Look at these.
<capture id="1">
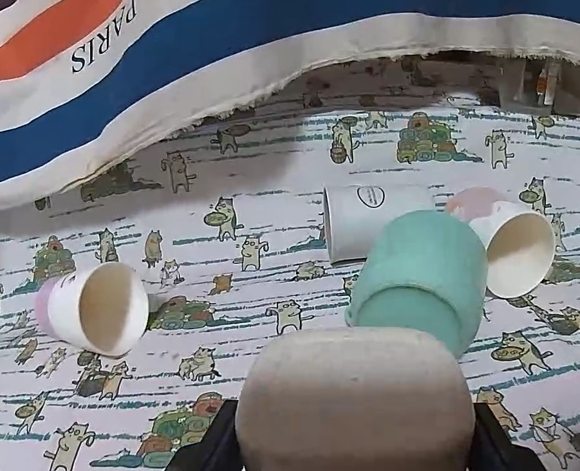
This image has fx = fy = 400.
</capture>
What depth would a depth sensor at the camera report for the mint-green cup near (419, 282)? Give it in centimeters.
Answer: 20.8
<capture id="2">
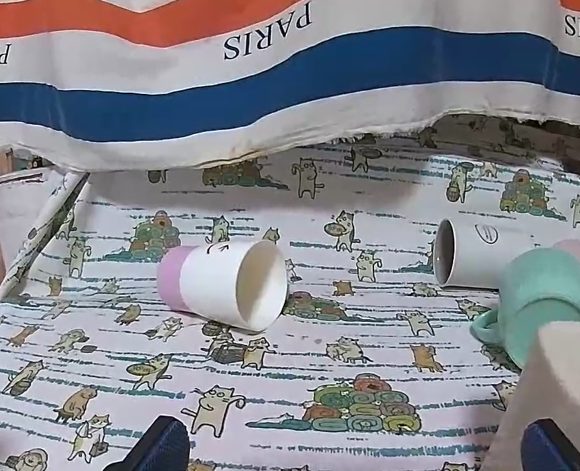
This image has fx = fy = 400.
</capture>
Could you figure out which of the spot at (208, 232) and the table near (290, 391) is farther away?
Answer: spot at (208, 232)
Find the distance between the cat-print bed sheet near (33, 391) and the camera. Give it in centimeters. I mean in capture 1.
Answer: 28.2
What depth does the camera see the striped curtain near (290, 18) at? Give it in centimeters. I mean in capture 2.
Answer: 40.6
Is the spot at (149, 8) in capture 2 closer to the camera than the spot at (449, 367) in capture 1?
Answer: no
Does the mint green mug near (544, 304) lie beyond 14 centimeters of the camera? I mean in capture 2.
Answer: yes
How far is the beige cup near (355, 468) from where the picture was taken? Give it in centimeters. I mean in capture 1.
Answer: 8.0
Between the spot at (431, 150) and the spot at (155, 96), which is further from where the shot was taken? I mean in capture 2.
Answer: spot at (431, 150)
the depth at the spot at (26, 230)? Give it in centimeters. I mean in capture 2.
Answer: 53.5
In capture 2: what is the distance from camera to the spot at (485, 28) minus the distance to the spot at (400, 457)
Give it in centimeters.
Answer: 19.7
